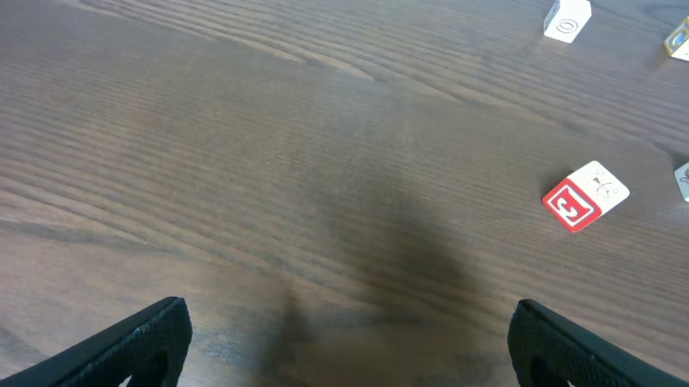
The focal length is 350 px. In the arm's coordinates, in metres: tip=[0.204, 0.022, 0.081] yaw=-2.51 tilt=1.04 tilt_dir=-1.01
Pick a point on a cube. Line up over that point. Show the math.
Cube: at (589, 192)
Going straight down, the gripper lands at: (321, 364)
Error right in the picture ≈ 0.157 m
Error up in the picture ≈ 0.093 m
Picture right, in the arm's axes = (cos(yaw), sin(yaw)) = (cos(-2.51), sin(-2.51)) = (-0.807, -0.590)
Picture up, in the arm's axes = (-sin(yaw), cos(yaw)) = (0.590, -0.807)
Move = error right * picture right + error up * picture up = 0.157 * (-0.807, -0.590) + 0.093 * (0.590, -0.807) = (-0.072, -0.168) m
Goal = tip + move = (0.204, 0.022) + (-0.072, -0.168) = (0.132, -0.146) m
Distance to move = sqrt((-0.072)^2 + (-0.168)^2) = 0.183 m
Lined up before moving (within 0.02 m)? 0.183 >= 0.02, so no
